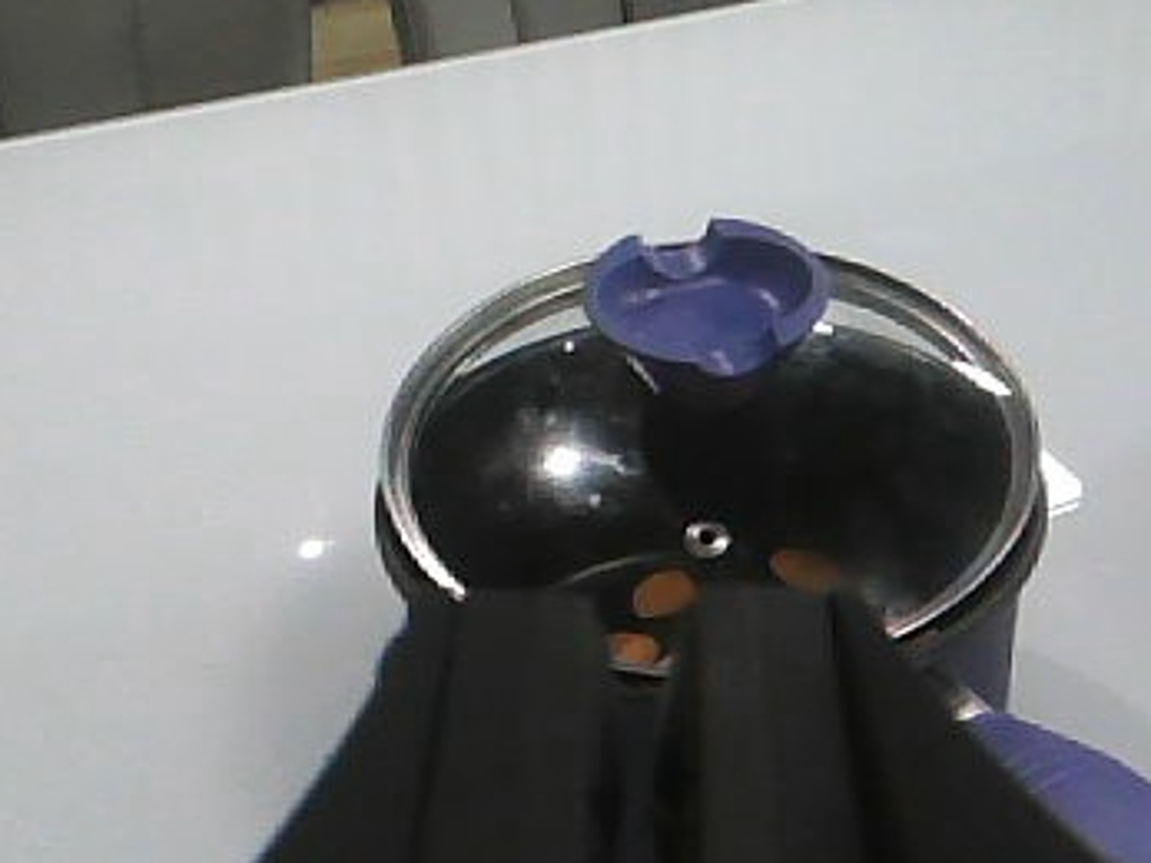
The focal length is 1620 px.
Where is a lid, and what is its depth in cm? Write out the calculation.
Location: (874, 413)
Endpoints: (382, 474), (1025, 404)
Size in pixels = sqrt((1025 - 382)^2 + (474 - 404)^2) = 647 px
Actual size: about 16.9 cm
Distance from the camera = focal length * actual size / size in pixels = 1620 * 16.9 / 647 = 42.3 cm
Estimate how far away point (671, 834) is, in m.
0.096
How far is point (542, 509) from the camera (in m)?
0.412
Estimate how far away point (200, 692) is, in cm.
48.2
